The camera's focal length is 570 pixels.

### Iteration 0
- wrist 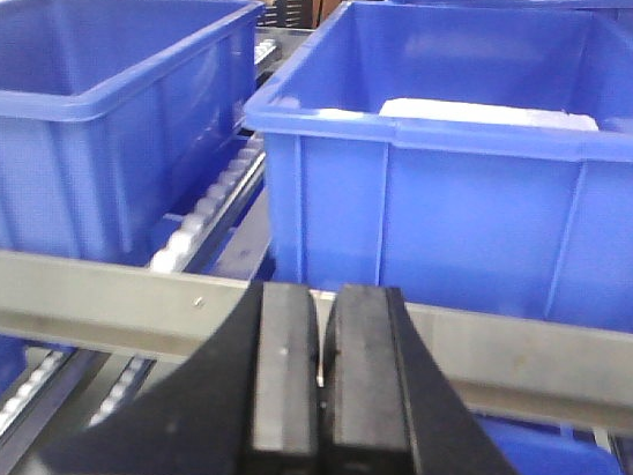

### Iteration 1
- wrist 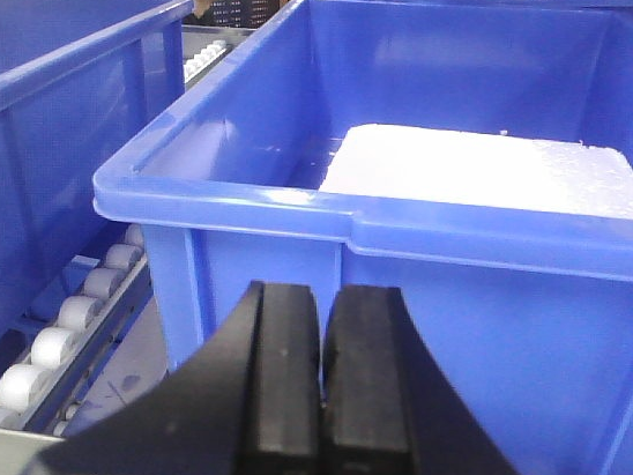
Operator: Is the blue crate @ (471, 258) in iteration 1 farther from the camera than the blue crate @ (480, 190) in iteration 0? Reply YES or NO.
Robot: NO
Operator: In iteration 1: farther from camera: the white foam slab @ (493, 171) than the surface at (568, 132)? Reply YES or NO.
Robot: NO
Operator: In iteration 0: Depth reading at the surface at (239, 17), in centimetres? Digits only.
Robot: 71.6
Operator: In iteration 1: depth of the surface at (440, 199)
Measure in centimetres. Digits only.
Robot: 41.9
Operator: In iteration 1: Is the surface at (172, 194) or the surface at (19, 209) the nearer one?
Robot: surface at (172, 194)
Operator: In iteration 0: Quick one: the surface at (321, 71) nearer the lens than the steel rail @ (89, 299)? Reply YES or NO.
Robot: NO
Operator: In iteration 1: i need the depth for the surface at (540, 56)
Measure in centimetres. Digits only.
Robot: 61.3
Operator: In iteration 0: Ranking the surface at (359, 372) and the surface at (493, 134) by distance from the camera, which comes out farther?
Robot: surface at (493, 134)
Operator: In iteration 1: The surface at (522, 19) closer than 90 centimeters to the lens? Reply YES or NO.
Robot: YES
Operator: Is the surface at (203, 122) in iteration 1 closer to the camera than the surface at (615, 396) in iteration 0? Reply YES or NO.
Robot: YES
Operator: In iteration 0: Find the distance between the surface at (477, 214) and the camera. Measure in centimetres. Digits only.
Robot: 43.4
